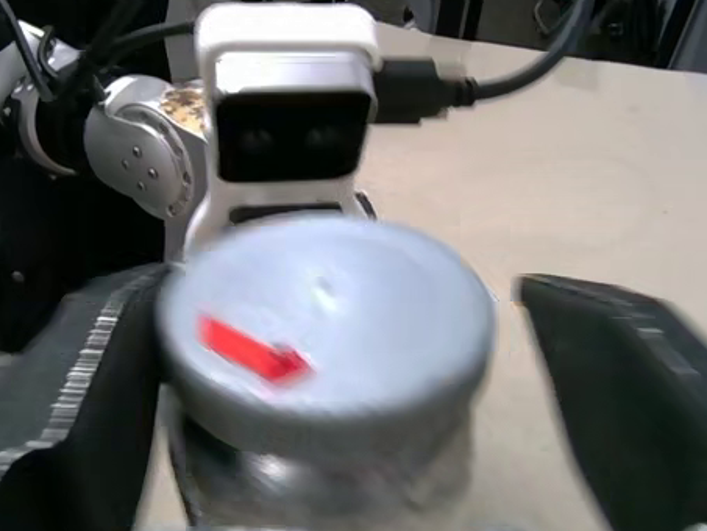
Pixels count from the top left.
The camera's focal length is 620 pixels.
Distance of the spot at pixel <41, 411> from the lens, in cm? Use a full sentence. The spot at pixel <41, 411> is at a depth of 6 cm.
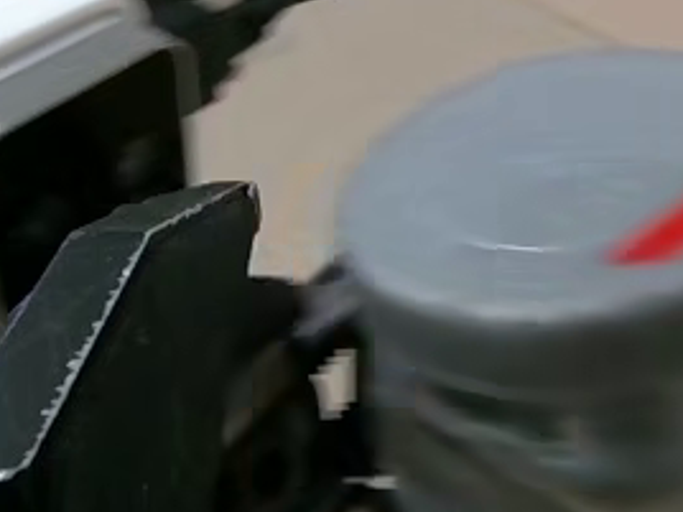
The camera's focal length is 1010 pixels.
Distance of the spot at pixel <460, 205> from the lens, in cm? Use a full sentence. The spot at pixel <460, 205> is at a depth of 10 cm.
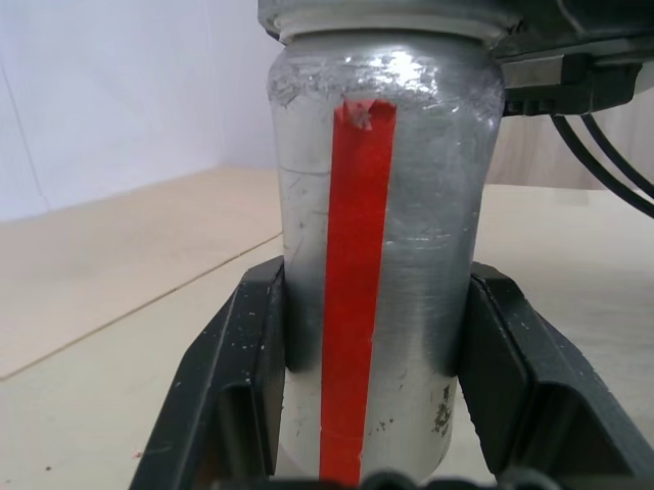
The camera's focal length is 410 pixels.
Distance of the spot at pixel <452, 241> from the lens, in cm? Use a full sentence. The spot at pixel <452, 241> is at a depth of 7 cm.
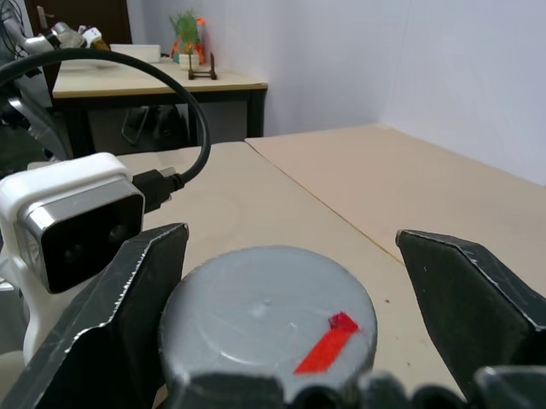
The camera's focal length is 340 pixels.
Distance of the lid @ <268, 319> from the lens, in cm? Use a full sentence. The lid @ <268, 319> is at a depth of 7 cm.
